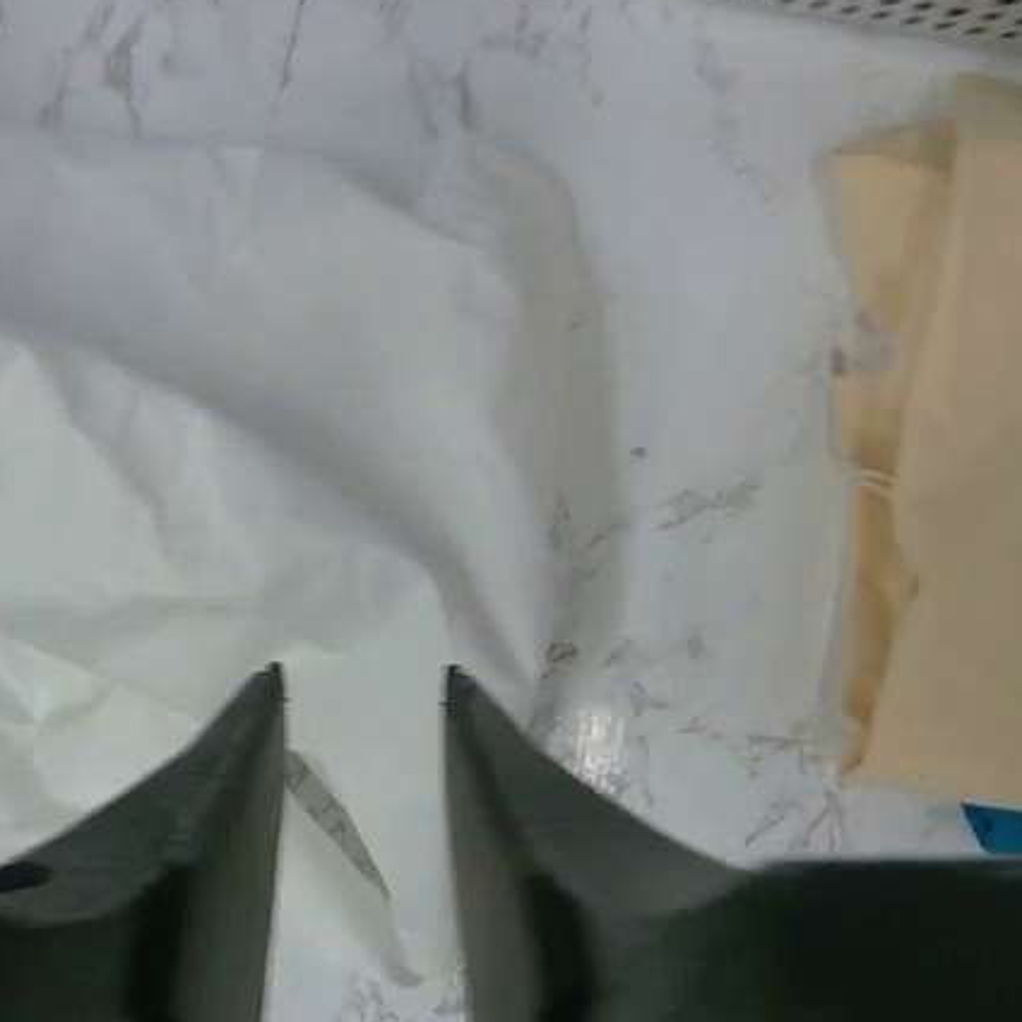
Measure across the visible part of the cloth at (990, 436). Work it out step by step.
Physical size: about 24.4 cm
Edges: (990, 82), (990, 804)
Size in the image = 804 - 82 = 722 px
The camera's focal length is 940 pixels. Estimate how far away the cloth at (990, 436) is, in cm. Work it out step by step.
Distance = focal length * physical size / size in the image = 940 * 24.4 / 722 = 31.8 cm
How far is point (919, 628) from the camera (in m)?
0.304
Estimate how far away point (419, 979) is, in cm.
36.0
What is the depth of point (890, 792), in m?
0.344
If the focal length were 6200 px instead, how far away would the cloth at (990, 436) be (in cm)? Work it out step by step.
Distance = focal length * physical size / size in the image = 6200 * 24.4 / 722 = 209.5 cm
